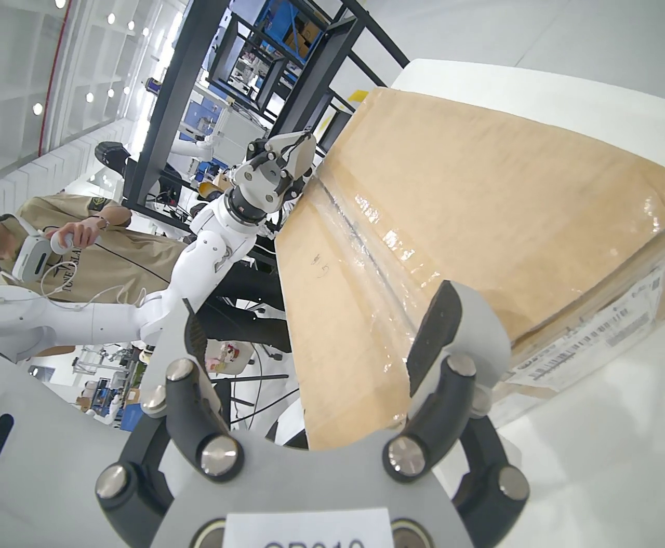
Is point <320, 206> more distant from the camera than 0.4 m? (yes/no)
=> No.
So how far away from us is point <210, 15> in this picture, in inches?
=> 22.0 in.
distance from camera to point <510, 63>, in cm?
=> 99.1 cm.
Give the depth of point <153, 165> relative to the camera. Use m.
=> 0.728 m.
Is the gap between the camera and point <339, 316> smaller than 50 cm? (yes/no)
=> Yes.
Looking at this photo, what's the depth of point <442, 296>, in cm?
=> 9.5 cm.
